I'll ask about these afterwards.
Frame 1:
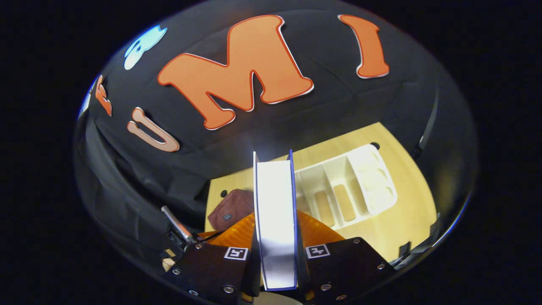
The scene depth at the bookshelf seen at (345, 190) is 18.5 in.
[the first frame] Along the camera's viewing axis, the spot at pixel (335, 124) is 20.2 in out.
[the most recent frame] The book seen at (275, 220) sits 4.4 in from the camera.
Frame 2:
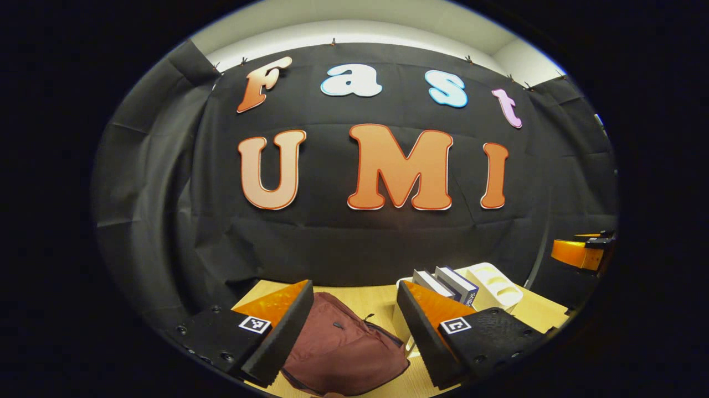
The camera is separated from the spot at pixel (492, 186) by 21.3 in.
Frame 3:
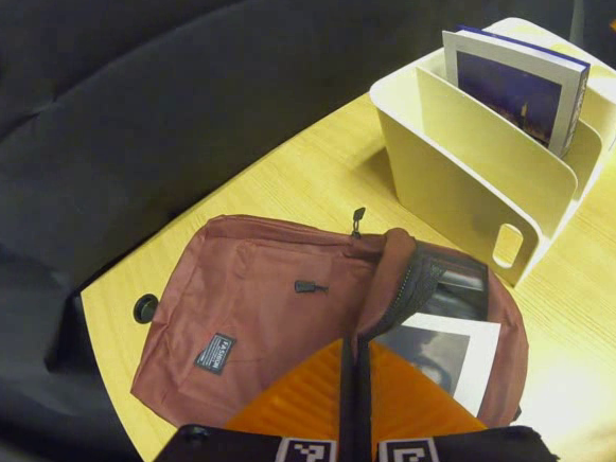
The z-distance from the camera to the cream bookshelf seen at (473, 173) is 10.5 in.
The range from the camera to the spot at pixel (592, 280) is 12.0 in.
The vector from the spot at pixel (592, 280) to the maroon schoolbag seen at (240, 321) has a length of 16.7 in.
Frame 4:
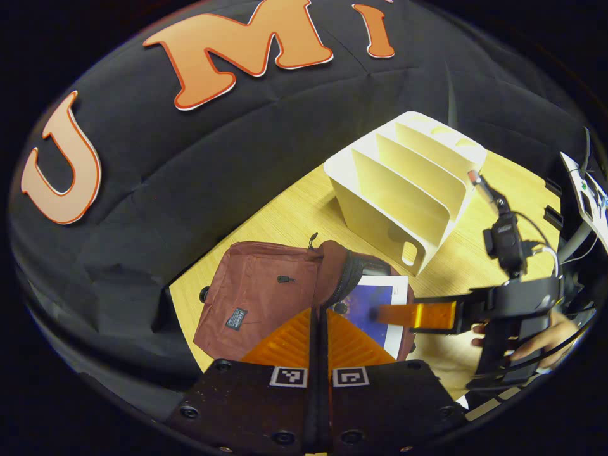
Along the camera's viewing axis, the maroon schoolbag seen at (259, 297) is 14.1 in out.
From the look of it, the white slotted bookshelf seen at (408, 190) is 13.0 in from the camera.
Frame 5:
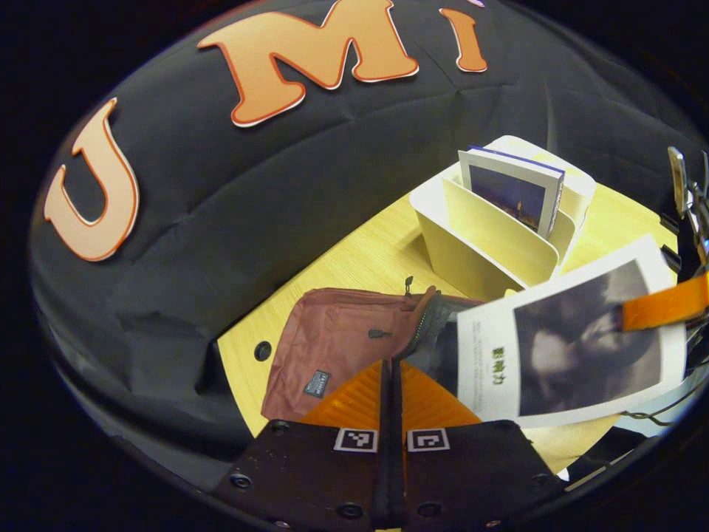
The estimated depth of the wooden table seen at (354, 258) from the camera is 22.3 in.
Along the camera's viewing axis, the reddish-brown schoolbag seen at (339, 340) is 14.0 in out.
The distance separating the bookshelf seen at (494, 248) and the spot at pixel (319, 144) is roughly 15.0 in.
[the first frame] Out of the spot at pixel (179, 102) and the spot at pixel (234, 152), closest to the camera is the spot at pixel (179, 102).
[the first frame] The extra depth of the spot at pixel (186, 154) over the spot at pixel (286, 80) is 8.4 in.
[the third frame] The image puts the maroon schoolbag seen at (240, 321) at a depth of 13.7 in.
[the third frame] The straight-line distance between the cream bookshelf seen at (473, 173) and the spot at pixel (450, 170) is 1.2 in.
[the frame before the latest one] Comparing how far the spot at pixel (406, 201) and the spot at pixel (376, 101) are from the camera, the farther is the spot at pixel (376, 101).
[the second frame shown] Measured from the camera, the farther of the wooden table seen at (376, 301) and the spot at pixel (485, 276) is the wooden table seen at (376, 301).
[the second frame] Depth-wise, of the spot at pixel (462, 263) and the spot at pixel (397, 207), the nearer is the spot at pixel (397, 207).
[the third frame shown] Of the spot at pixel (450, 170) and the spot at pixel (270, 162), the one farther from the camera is the spot at pixel (270, 162).
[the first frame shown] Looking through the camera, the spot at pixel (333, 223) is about 16.2 in away.
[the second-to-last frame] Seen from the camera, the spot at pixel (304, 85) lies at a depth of 14.5 in.
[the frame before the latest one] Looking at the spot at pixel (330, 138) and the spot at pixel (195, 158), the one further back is the spot at pixel (330, 138).
